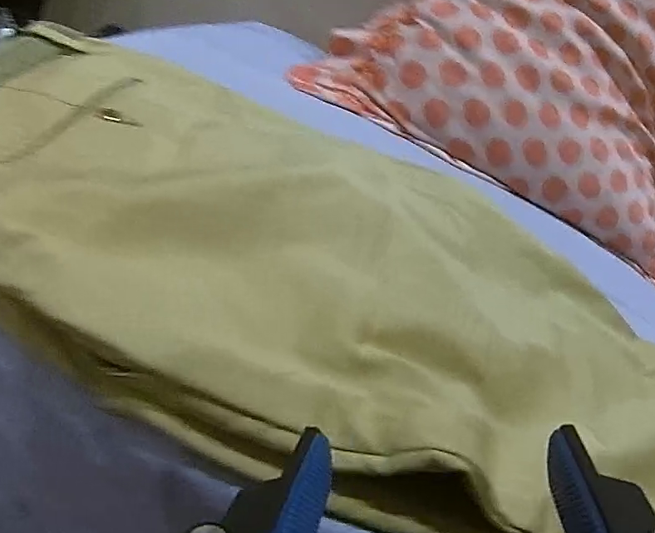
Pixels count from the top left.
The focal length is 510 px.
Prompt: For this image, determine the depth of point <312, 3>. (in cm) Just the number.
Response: 65.2

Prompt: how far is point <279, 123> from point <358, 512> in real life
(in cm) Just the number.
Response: 25.1

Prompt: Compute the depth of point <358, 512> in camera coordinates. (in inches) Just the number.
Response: 5.6

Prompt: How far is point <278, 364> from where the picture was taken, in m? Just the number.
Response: 0.152

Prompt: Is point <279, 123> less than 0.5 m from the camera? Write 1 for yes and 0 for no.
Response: 1

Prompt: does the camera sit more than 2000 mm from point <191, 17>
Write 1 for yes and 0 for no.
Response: 0

